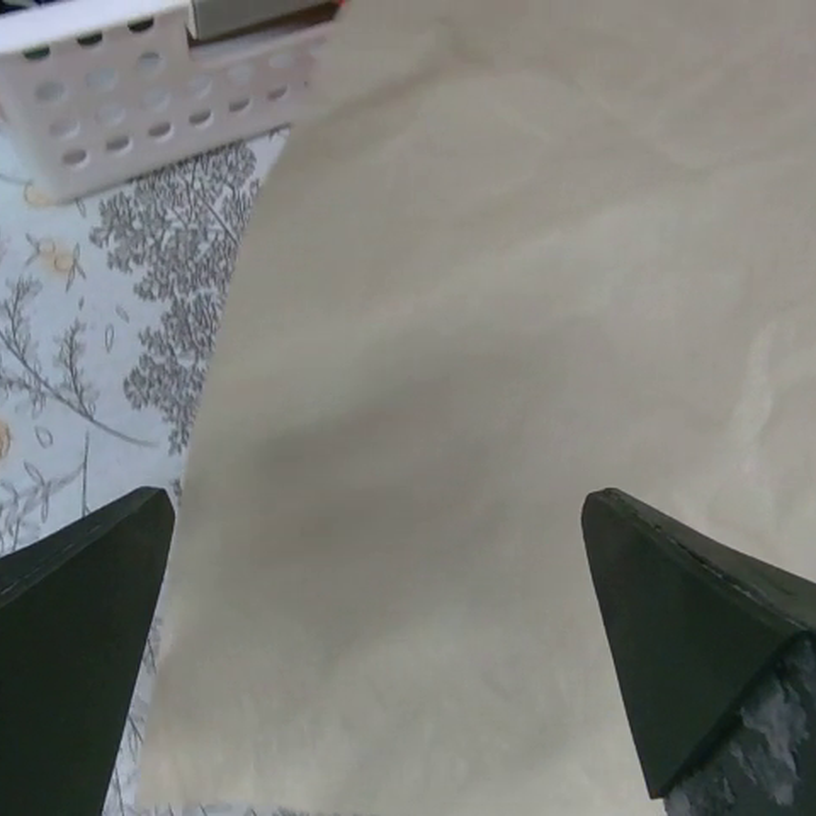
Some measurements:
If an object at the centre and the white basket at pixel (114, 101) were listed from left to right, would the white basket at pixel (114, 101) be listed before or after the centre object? before
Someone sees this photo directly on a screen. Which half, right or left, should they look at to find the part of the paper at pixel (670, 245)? right
